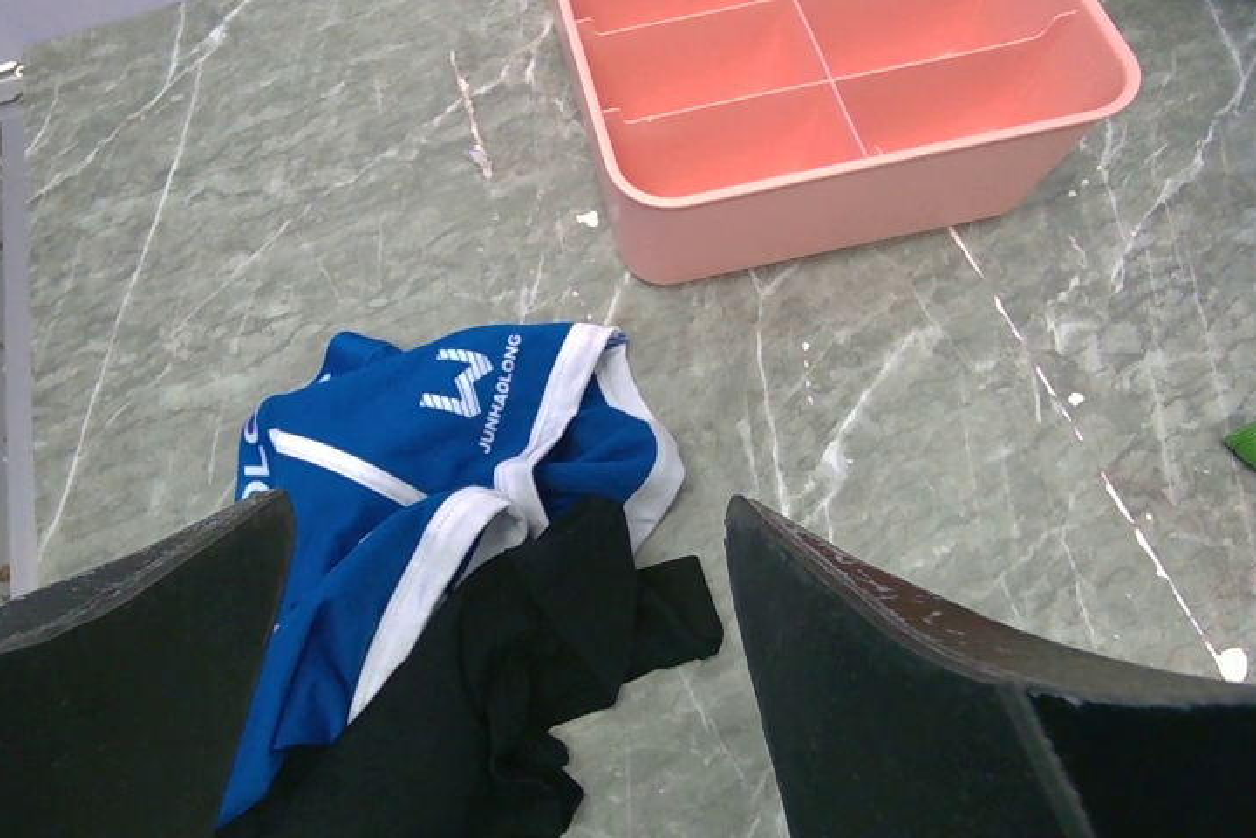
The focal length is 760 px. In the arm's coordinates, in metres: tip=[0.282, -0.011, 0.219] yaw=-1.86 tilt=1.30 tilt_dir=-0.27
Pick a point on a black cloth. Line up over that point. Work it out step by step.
Black cloth: pixel (562, 620)
Where the gripper would land: (560, 634)
Offset right in the image ≈ 0.000 m
Offset up in the image ≈ 0.005 m
Image right, in the arm's axes = (cos(yaw), sin(yaw)) = (cos(-1.86), sin(-1.86)) = (-0.285, -0.958)
Image up, in the arm's axes = (-sin(yaw), cos(yaw)) = (0.958, -0.285)
Move = offset right × image right + offset up × image up = 0.000 × (-0.285, -0.958) + 0.005 × (0.958, -0.285) = (0.005, -0.001) m
Goal = tip + move = (0.282, -0.011) + (0.005, -0.001) = (0.287, -0.012) m
Distance to move = √(0.005² + (-0.001)²) = 0.005 m
Lined up before the move (within 0.02 m)? 0.005 < 0.02, so yes
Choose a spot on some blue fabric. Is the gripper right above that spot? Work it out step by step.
Blue fabric: pixel (428, 411)
Where the gripper would land: (560, 634)
Offset right in the image ≈ -0.062 m
Offset up in the image ≈ 0.102 m
Image right, in the arm's axes = (cos(yaw), sin(yaw)) = (cos(-1.86), sin(-1.86)) = (-0.285, -0.958)
Image up, in the arm's axes = (-sin(yaw), cos(yaw)) = (0.958, -0.285)
Move = offset right × image right + offset up × image up = -0.062 × (-0.285, -0.958) + 0.102 × (0.958, -0.285) = (0.115, 0.030) m
Goal = tip + move = (0.282, -0.011) + (0.115, 0.030) = (0.397, 0.019) m
Distance to move = √(0.115² + 0.030²) = 0.119 m
Lined up (within 0.02 m)? 0.119 ≥ 0.02, so no
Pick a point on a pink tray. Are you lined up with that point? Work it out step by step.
Pink tray: pixel (813, 126)
Where the gripper would land: (560, 634)
Offset right in the image ≈ 0.128 m
Offset up in the image ≈ 0.243 m
Image right, in the arm's axes = (cos(yaw), sin(yaw)) = (cos(-1.86), sin(-1.86)) = (-0.285, -0.958)
Image up, in the arm's axes = (-sin(yaw), cos(yaw)) = (0.958, -0.285)
Move = offset right × image right + offset up × image up = 0.128 × (-0.285, -0.958) + 0.243 × (0.958, -0.285) = (0.196, -0.192) m
Goal = tip + move = (0.282, -0.011) + (0.196, -0.192) = (0.478, -0.203) m
Distance to move = √(0.196² + (-0.192)²) = 0.274 m
Lined up (within 0.02 m)? 0.274 ≥ 0.02, so no
